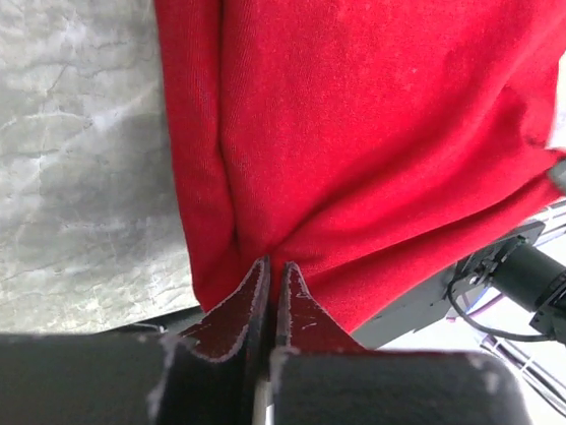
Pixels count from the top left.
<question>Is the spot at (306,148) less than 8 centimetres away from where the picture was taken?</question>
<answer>no</answer>
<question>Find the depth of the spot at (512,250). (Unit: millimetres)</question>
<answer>423 millimetres</answer>
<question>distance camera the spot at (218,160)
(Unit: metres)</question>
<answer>0.142 metres</answer>
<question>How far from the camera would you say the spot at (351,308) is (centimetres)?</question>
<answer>17.4 centimetres</answer>
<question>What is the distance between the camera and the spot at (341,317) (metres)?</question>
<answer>0.171 metres</answer>
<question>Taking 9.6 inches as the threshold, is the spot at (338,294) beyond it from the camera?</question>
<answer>no</answer>
